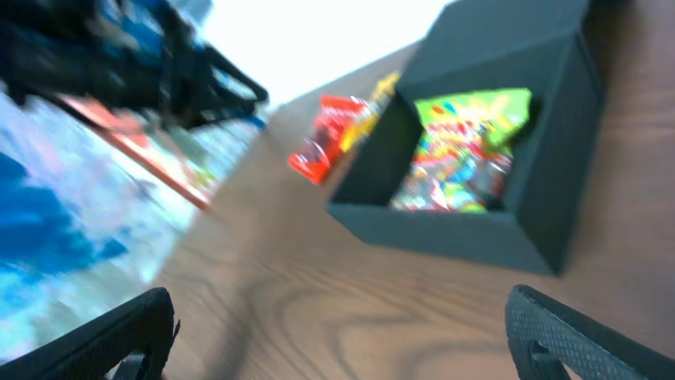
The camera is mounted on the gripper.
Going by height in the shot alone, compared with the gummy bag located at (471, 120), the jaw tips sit lower.
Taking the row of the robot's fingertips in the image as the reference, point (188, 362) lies below it.
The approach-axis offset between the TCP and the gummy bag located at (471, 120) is 0.29 m.
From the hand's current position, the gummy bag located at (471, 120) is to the right.
